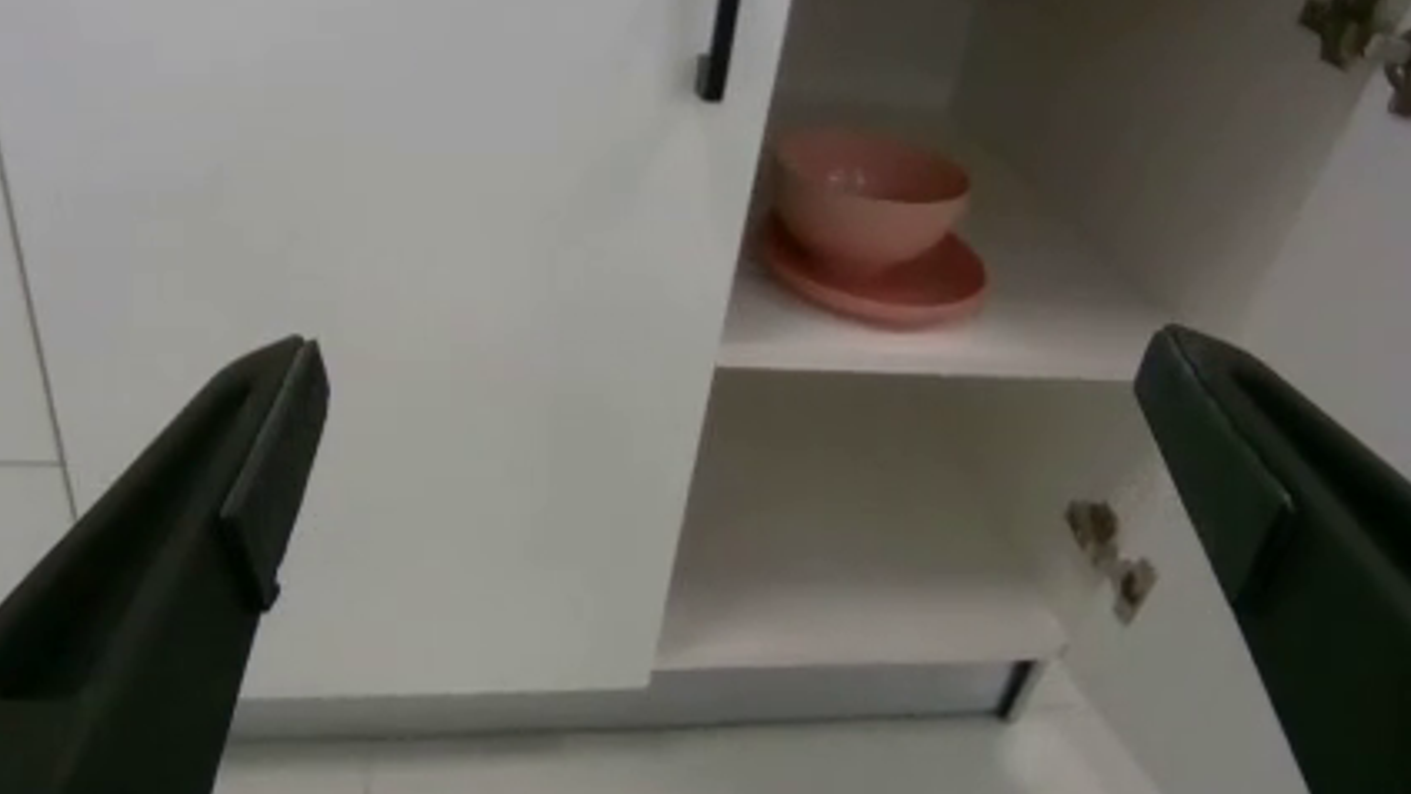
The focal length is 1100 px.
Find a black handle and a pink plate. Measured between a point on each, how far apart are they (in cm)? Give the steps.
Black handle: pixel (712, 75), depth ≈ 53.9 cm
Pink plate: pixel (918, 291), depth ≈ 73.7 cm
Difference in the image plane ≈ 16.8 cm
Depth difference = 73.7 - 53.9 = 19.8 cm
Distance = √(difference in the image plane² + depth difference²) = √(16.8² + 19.8²) = 26.0 cm
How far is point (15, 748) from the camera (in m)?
0.075
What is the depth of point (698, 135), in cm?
57.6
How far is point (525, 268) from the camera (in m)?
0.602
